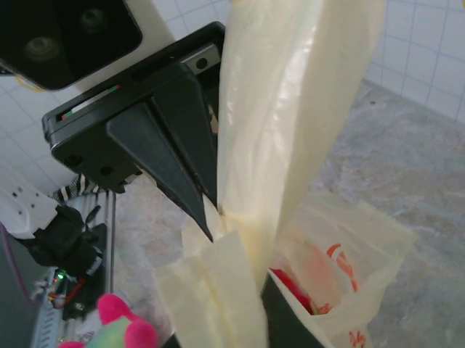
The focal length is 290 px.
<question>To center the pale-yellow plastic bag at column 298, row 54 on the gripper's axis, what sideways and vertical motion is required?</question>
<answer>1.4 cm to the right; 6.9 cm up</answer>
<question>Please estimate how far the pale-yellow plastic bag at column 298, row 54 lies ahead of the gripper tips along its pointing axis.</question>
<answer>1.0 cm</answer>
